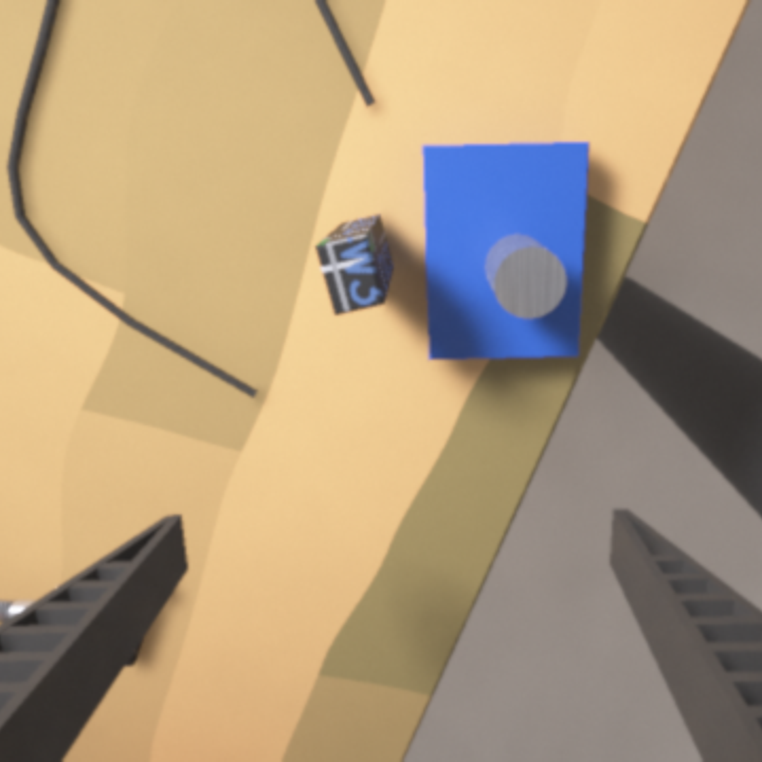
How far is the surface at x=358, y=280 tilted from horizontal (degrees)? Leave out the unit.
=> 0
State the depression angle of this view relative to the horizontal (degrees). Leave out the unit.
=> 70
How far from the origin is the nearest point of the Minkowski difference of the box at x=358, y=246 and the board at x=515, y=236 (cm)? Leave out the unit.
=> 1.0
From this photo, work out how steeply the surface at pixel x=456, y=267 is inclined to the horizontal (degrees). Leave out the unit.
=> 0
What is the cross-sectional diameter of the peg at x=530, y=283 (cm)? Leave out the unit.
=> 1.9
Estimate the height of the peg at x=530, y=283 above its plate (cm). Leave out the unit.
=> 2.7
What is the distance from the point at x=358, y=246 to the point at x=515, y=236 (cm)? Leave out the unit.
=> 5.6
